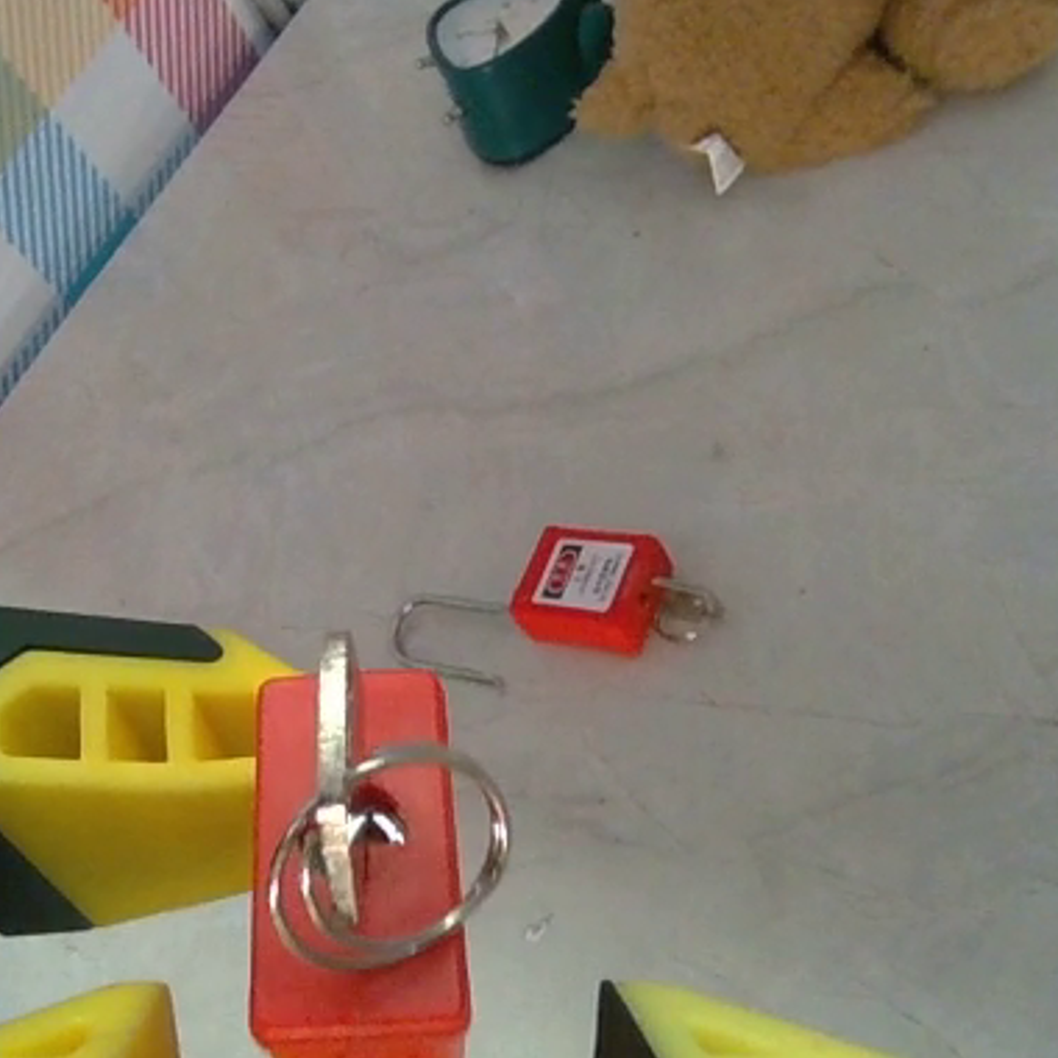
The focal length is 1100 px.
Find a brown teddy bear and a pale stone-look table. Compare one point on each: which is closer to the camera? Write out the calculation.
Brown teddy bear: at (831, 40), depth ≈ 41.9 cm
Pale stone-look table: at (1051, 625), depth ≈ 31.4 cm
Depths: 31.4 < 41.9
Answer: pale stone-look table
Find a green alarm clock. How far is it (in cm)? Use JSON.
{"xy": [516, 40], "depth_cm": 52.4}
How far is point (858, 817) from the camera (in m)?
0.313
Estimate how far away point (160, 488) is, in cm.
57.4
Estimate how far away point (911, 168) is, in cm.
43.0
